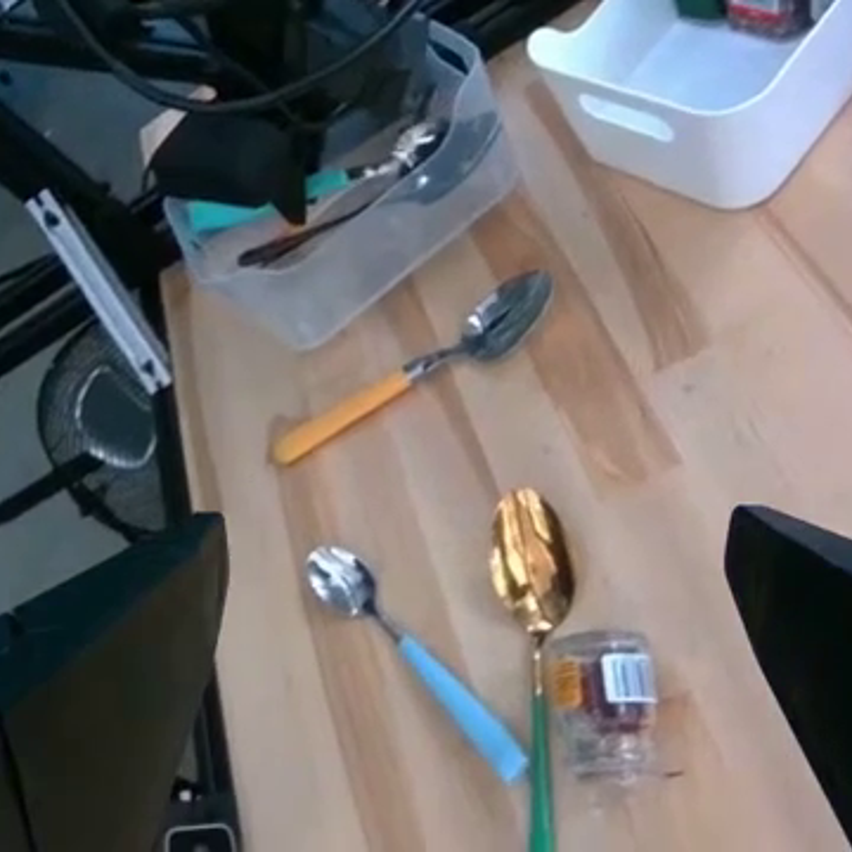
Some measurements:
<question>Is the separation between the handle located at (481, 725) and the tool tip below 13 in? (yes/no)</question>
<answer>Yes.</answer>
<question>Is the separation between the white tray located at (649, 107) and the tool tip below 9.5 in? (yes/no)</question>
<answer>No.</answer>
